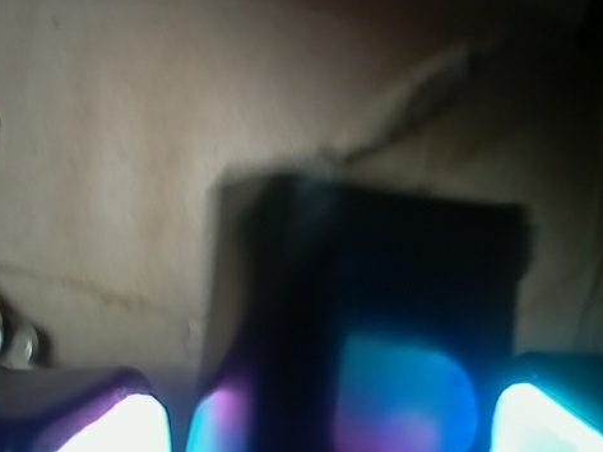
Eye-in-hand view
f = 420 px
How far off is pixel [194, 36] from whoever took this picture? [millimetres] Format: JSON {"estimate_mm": 88}
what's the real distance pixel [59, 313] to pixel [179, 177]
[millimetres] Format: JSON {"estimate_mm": 35}
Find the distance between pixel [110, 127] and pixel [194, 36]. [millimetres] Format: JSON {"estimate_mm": 26}
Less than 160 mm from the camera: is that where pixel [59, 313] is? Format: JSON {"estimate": true}
